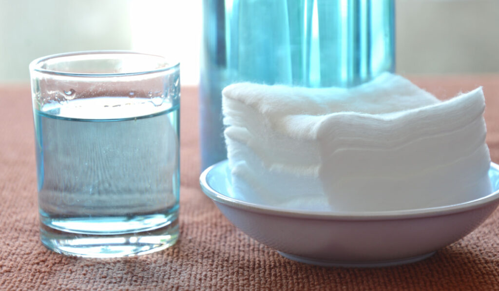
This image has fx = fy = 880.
(1) Please tell me how long the glass rim @ (x=44, y=59) is. In centimeters, please. Tell me briefly.
Solution: Looks like 4.5 centimeters.
(2) Estimate the actual length of the stack of cotton pad @ (x=355, y=145). In centimeters, please. Tell me briefly.
Solution: 7.3 centimeters or so.
(3) How wide is the glass of clear liquid @ (x=107, y=152) where the fingers would close on it (centimeters)? Tell me briefly.
Solution: Maybe 4.2 centimeters.
